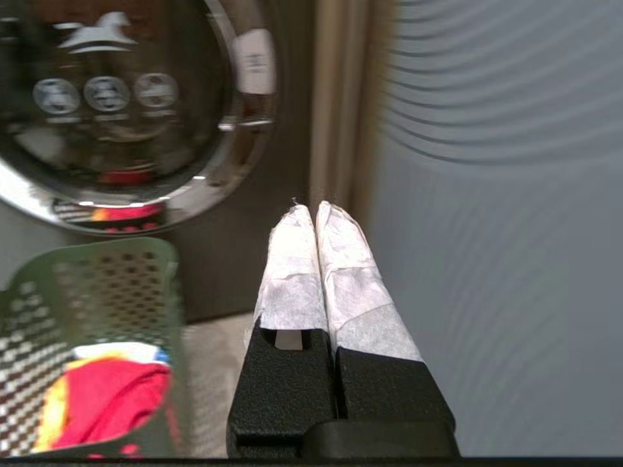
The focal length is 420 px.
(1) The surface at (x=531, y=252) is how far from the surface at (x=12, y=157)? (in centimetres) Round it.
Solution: about 73 cm
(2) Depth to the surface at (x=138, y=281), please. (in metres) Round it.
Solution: about 0.78 m
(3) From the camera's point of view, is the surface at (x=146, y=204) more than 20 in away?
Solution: yes
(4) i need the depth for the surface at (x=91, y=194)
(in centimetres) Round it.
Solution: about 70 cm
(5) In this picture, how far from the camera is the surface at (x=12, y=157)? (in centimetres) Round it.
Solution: about 63 cm
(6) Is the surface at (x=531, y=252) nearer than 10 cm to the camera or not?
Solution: no
